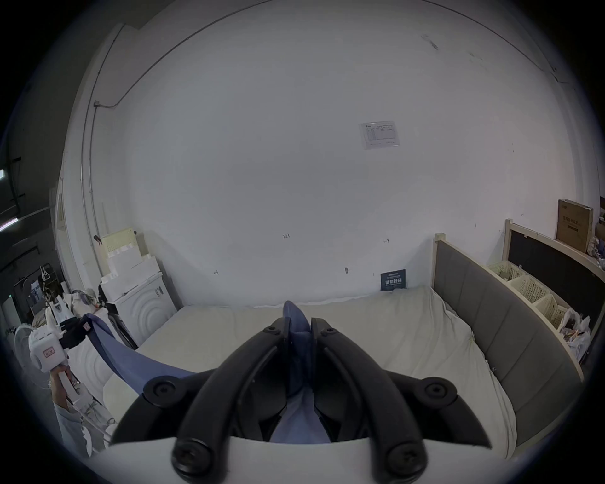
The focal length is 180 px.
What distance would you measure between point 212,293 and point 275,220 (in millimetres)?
864

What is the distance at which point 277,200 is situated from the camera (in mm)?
1069

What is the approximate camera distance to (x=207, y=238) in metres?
1.223

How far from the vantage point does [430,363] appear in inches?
18.49

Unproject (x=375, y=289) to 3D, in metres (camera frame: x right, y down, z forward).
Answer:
(0.495, 0.318, 1.125)

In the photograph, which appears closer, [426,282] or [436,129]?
[436,129]

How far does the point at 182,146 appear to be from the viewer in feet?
3.442

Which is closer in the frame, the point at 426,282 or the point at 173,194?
the point at 426,282

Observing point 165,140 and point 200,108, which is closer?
point 200,108

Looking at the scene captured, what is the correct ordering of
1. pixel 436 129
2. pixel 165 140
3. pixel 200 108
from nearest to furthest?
pixel 436 129 → pixel 200 108 → pixel 165 140

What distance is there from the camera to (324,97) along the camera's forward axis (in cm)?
84.5

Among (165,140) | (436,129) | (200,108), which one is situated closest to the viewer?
(436,129)

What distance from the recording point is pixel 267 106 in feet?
2.965

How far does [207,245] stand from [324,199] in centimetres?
91.7

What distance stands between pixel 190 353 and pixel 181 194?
1.131m

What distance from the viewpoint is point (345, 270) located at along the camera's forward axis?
3.685 feet

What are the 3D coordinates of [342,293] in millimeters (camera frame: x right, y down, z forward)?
(272, 349, 1168)

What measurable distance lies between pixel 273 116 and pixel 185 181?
0.808 m

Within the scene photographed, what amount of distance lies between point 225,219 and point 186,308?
86.6cm

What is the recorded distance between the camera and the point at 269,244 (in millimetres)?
1155

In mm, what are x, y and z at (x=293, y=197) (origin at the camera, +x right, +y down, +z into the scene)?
(-57, -268, 1052)

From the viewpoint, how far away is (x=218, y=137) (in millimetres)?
1001

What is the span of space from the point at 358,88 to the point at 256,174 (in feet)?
2.784
